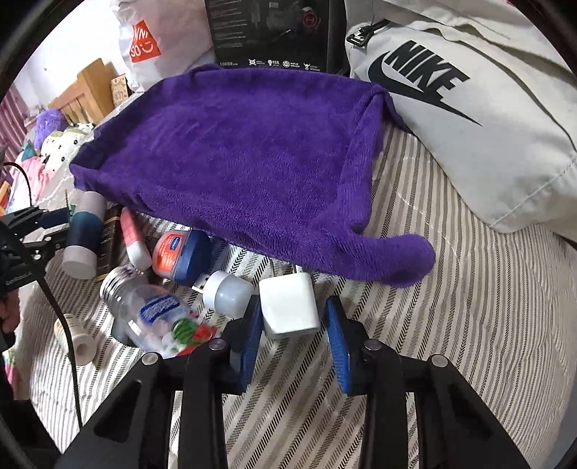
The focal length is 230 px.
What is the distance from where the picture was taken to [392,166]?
178 mm

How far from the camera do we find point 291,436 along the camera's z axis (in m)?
0.09

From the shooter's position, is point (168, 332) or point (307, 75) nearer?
point (168, 332)

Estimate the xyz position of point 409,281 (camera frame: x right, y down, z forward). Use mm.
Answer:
(69, 27, 114)

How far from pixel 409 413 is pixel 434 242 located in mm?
119

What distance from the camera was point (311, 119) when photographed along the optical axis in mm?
205

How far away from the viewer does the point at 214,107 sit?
23.6 cm

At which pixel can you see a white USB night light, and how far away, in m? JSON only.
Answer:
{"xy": [226, 292], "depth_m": 0.111}

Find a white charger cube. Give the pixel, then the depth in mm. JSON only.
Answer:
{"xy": [290, 305], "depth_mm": 102}

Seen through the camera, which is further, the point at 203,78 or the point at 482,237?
the point at 203,78

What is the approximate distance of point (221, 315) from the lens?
4.86 inches

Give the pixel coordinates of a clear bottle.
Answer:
(143, 307)

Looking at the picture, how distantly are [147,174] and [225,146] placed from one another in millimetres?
84

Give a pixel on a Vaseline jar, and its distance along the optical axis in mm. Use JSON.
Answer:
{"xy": [181, 253], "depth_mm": 124}

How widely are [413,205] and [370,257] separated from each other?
92 mm

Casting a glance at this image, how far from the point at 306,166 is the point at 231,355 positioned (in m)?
0.14

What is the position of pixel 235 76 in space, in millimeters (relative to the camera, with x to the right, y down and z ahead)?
(-69, -205, 234)

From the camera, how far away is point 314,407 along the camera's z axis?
0.310ft

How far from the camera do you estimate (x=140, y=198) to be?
0.14m

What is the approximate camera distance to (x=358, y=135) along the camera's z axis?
0.16 meters

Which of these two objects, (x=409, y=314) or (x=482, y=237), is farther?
(x=482, y=237)
